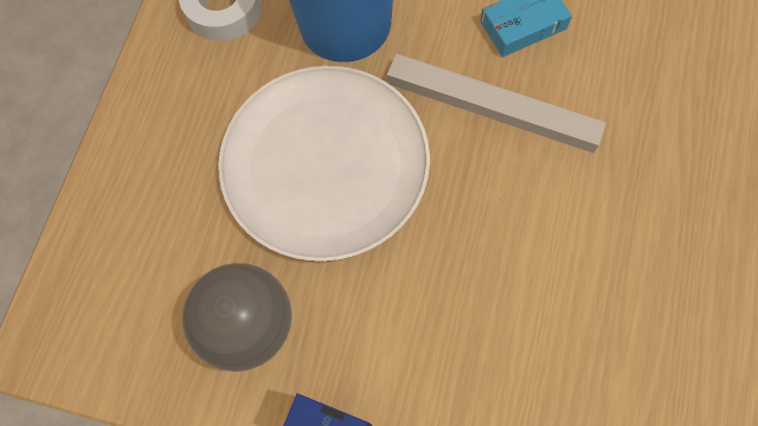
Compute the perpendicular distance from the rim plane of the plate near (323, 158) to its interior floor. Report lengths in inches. 0.4
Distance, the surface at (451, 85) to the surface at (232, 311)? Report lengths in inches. 8.9
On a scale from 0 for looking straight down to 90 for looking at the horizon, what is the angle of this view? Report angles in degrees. 19
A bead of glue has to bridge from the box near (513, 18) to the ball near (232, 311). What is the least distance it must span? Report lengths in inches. 9.4
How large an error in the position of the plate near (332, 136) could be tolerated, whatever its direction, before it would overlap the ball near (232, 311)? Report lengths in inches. 0.8
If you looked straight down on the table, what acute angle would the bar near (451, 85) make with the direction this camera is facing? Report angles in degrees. 63
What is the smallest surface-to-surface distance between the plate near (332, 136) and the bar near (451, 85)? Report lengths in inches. 0.2
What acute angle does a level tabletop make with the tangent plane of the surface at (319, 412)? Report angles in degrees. 0
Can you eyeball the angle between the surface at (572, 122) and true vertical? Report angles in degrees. 90
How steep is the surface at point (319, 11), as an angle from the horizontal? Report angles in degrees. 87
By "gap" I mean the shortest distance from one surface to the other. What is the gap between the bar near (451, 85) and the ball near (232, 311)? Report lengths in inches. 6.7
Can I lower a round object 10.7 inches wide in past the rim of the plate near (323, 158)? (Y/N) N
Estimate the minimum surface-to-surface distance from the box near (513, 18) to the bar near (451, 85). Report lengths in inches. 1.3
